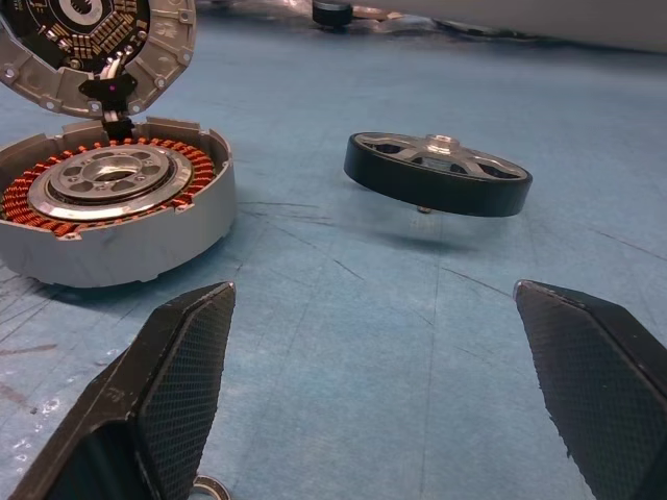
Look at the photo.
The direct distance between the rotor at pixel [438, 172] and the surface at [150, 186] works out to 12.1 cm.
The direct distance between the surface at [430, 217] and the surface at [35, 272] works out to 17.4 cm.
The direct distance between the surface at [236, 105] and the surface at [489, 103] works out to 21.1 cm.
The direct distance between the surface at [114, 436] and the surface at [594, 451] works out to 7.8 cm.
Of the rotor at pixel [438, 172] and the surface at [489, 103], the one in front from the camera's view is the rotor at pixel [438, 172].
